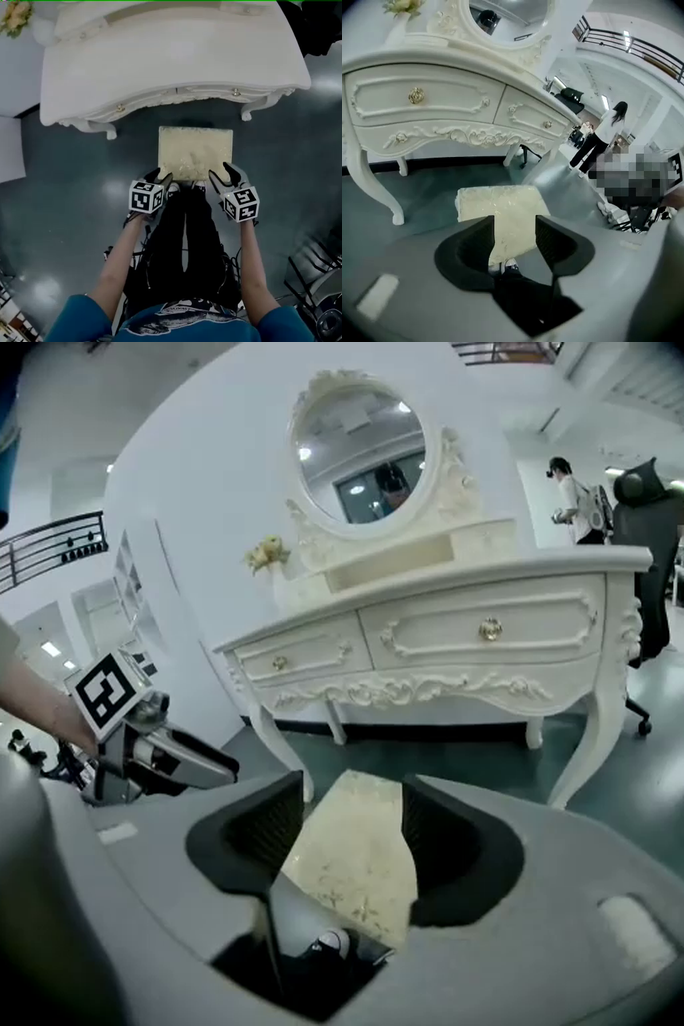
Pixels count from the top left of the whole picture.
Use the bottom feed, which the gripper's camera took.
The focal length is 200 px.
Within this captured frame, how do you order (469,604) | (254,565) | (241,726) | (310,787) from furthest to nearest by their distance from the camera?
(241,726) > (310,787) > (254,565) > (469,604)

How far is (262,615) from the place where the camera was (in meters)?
0.94

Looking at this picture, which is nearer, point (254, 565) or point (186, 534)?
point (254, 565)

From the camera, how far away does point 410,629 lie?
30.4 centimetres

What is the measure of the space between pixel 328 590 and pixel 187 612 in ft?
4.33

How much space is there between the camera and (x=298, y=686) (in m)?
0.47

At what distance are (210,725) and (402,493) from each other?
1.85 m

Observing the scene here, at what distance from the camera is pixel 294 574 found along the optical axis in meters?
0.75

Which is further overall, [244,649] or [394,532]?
[394,532]

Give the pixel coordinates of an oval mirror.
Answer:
(357, 448)

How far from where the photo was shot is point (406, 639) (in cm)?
31.7

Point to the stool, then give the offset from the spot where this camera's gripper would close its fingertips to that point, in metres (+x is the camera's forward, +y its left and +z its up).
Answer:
(348, 857), offset (0.163, -0.009, -0.230)

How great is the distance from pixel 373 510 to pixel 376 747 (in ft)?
3.35

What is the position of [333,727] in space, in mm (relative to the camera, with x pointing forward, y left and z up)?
(1075, 47, -234)

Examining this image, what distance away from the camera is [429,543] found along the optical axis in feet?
1.46

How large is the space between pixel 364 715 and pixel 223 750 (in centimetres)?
122.5

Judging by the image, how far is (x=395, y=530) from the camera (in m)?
0.52

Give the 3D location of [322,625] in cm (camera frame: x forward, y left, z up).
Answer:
(37.1, 3.7, 10.9)

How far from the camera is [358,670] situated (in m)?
0.39
